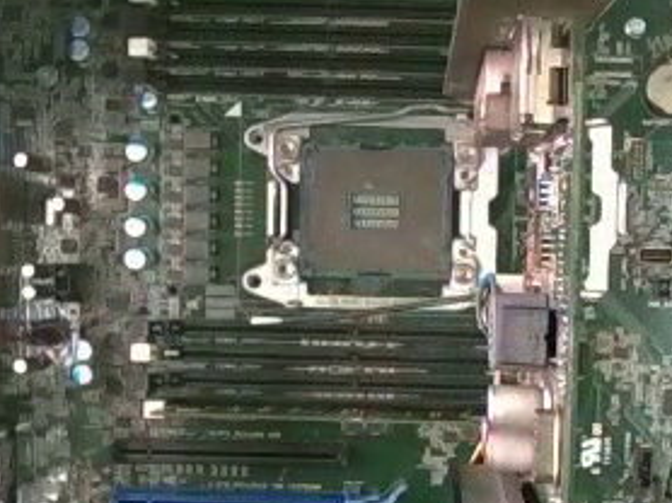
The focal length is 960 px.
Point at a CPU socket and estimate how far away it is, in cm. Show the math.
Location: (378, 199)
Edges: (270, 210), (488, 213)
Apparent size = √((488 − 270)² + (213 − 210)²) = 218 px
Physical size ≈ 8.4 cm
Depth = focal length × physical size ÷ apparent size = 960 × 8.4 ÷ 218 = 37.0 cm
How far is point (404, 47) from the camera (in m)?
0.367
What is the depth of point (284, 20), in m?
0.367
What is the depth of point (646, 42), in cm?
37.0
